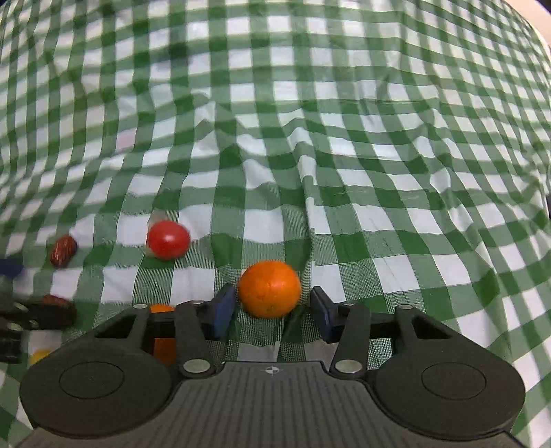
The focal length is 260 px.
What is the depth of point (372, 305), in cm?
15.5
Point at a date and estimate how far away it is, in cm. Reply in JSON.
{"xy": [62, 250], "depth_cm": 17.0}
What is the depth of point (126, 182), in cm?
23.9
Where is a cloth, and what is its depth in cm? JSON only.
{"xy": [310, 137], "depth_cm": 28.4}
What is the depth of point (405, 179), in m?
0.26
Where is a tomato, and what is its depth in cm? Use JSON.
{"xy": [168, 239], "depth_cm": 17.3}
